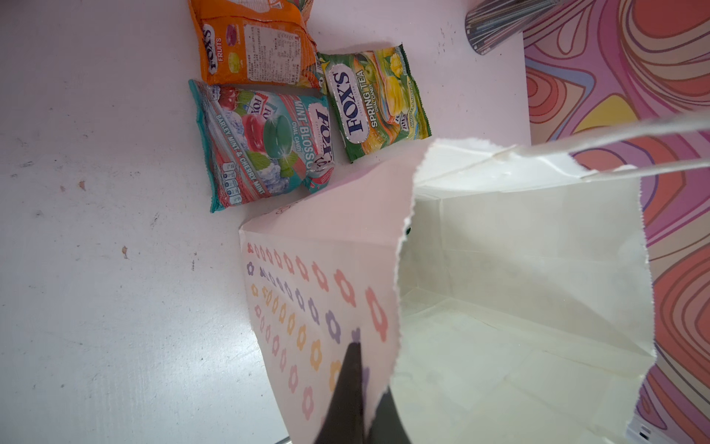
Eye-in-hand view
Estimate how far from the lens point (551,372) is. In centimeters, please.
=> 21.5
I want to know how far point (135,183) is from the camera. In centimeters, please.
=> 23.8
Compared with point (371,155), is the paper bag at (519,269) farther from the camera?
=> No.
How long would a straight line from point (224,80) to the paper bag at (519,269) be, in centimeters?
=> 34.9
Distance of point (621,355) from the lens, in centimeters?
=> 19.7
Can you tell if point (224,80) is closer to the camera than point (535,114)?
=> Yes.
